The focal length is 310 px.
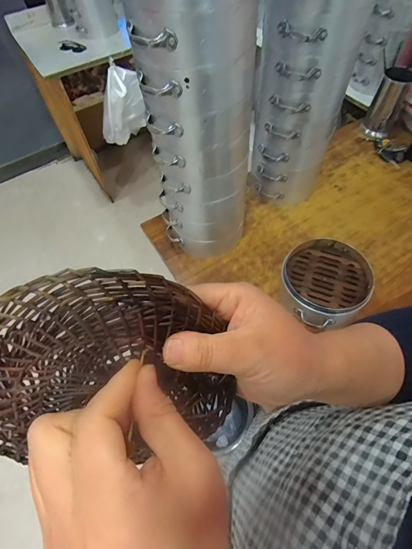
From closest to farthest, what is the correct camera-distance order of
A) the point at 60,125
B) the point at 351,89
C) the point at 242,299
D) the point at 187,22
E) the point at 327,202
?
the point at 242,299 → the point at 187,22 → the point at 327,202 → the point at 351,89 → the point at 60,125

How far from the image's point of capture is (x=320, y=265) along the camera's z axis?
713mm

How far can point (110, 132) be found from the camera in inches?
60.71

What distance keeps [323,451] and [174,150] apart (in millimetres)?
508

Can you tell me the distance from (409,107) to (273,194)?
0.548 m

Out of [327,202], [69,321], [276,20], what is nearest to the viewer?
[69,321]

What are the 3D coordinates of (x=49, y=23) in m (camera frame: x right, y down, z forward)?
(-0.796, -1.276, 1.578)

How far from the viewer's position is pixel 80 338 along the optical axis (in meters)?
0.169

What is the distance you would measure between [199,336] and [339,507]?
0.498ft

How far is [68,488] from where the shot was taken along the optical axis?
0.430ft

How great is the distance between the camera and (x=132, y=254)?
1.581 metres

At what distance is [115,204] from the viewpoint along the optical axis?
1.810 meters

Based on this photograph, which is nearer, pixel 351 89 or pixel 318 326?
pixel 318 326

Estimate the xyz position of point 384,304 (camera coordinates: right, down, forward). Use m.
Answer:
(0.408, 0.069, 0.709)

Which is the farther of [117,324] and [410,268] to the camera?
[410,268]

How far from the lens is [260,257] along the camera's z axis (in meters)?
0.794

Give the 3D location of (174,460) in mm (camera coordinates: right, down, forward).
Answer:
(-15, 89, 149)

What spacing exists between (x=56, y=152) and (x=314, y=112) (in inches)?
79.32

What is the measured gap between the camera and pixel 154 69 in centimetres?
46.5

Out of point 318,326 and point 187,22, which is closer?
point 187,22

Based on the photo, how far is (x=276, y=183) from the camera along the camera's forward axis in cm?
81.9

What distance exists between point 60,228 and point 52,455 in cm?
198.0

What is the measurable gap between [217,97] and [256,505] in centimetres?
54.4
